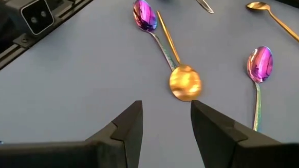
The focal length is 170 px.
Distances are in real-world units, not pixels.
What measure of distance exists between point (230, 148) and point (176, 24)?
0.31m

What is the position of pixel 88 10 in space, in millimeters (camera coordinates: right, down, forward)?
(-121, -145, 326)

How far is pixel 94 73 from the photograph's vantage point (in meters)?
0.25

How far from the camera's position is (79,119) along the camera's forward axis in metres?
0.21

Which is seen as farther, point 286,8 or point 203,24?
point 286,8

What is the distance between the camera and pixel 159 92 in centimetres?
24.6

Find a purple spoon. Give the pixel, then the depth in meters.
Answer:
[146, 15], 0.302 meters

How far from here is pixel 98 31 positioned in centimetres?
29.8

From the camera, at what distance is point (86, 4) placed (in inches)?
13.27

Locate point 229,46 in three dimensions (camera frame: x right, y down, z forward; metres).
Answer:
(0.155, -0.072, 0.321)

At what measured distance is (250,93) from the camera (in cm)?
26.7

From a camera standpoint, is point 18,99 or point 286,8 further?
point 286,8

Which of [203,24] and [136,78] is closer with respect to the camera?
[136,78]

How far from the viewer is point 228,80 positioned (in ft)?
0.90

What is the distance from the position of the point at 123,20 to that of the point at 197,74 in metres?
0.18

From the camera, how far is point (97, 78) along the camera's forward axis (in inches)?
9.67

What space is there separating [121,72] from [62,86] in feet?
0.27

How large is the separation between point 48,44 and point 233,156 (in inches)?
11.67
